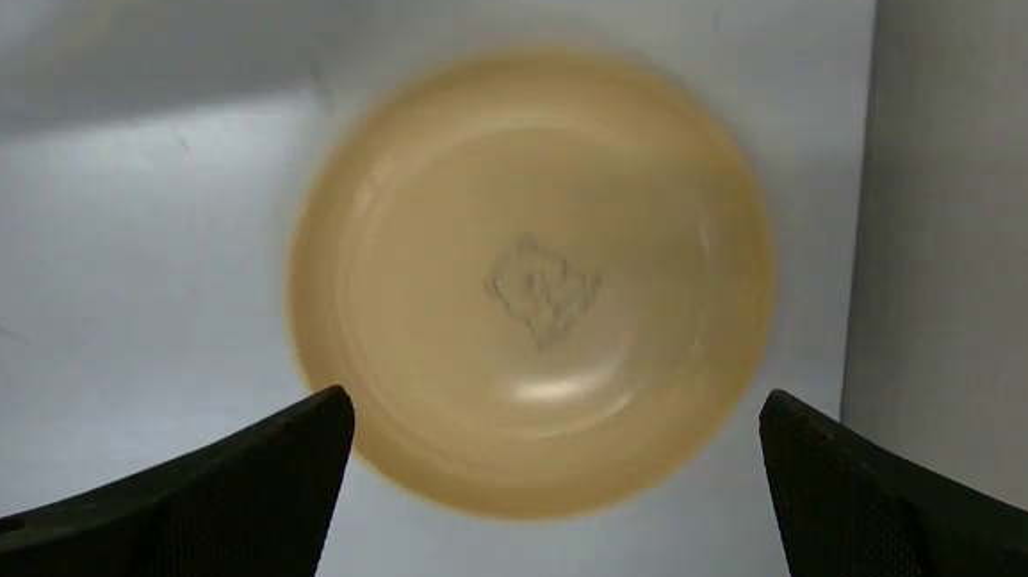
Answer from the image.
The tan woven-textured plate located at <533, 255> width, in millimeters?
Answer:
About 206mm.
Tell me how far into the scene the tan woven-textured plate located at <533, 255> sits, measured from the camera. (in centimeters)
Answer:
About 30.1cm.
